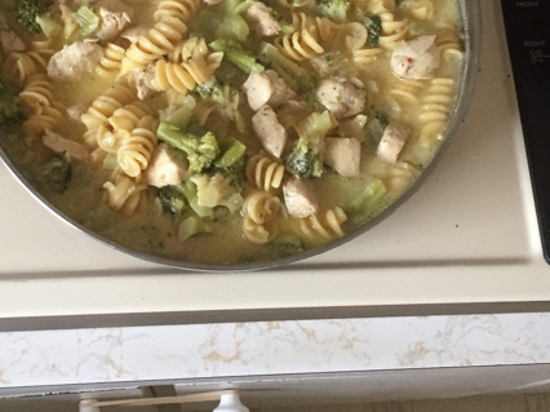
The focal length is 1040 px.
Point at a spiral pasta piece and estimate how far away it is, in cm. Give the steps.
Location: (154, 44)
Endpoints: (122, 70), (183, 22)
Span in pixels = sqrt((183 - 122)^2 + (70 - 22)^2) = 78 px
Physical span: about 4.6 cm
Distance from the camera = focal length * physical span / span in pixels = 1040 * 4.6 / 78 = 61.3 cm
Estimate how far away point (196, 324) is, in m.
0.562
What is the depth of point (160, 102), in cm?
61.3
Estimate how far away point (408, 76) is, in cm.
61.9
